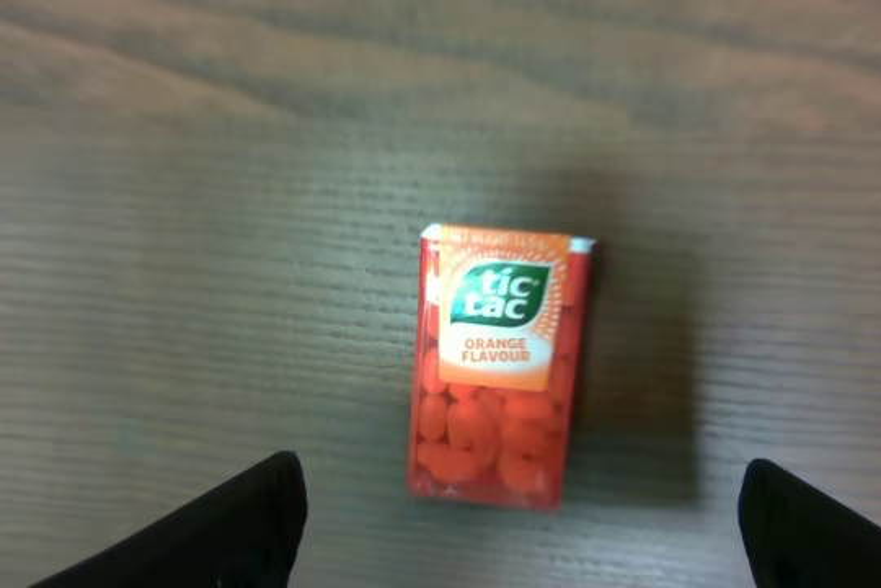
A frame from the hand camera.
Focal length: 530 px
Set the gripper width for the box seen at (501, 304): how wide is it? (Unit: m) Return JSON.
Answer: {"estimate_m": 0.036}
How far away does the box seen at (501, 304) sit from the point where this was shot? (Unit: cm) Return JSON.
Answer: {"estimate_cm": 11.8}
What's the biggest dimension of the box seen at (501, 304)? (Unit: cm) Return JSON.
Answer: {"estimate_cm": 6.3}
